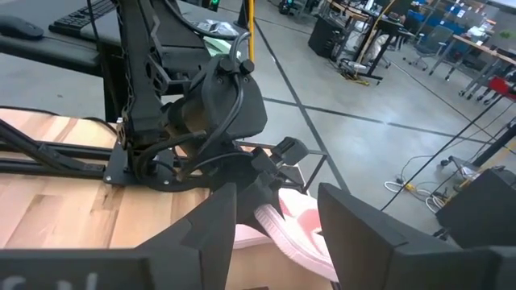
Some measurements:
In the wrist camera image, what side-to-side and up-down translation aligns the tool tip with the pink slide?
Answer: Right by 3.4 cm, then down by 15.9 cm.
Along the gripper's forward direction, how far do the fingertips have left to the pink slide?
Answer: 17.1 cm.
